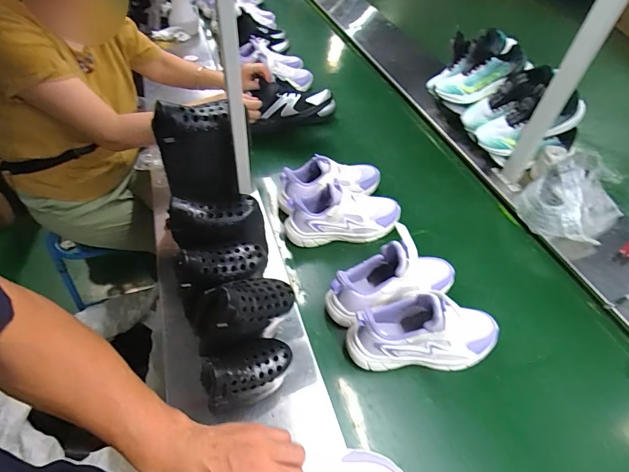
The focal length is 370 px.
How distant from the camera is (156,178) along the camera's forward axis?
2.957 ft

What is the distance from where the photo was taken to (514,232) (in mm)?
855

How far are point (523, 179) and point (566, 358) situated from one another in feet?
1.365

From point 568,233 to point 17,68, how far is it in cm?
113.6

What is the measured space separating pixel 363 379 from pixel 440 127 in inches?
31.47

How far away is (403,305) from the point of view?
24.30 inches

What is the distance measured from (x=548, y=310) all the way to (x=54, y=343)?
79.1cm

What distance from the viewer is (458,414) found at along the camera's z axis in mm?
604

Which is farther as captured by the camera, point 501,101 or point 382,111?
point 382,111

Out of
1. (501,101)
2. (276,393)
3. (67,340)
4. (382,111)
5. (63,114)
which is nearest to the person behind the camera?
(67,340)

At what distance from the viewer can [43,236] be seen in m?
1.119

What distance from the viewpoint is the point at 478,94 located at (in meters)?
0.955

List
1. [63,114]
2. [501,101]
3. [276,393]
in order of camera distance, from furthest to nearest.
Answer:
[501,101] > [63,114] > [276,393]

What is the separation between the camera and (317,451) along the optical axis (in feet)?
1.649

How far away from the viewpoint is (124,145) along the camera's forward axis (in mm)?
804

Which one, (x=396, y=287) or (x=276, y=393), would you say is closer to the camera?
(x=276, y=393)

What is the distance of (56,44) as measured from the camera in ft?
2.360

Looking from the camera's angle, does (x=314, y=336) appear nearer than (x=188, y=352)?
No

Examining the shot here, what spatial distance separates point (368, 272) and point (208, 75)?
707mm

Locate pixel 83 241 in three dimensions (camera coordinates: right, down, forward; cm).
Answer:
(-65.2, 1.4, 103.7)

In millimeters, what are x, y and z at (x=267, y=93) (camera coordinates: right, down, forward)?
(-123, -376, 975)

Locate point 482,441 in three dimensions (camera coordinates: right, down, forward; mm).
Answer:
(256, 313, 582)

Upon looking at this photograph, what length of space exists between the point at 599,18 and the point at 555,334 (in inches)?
21.81
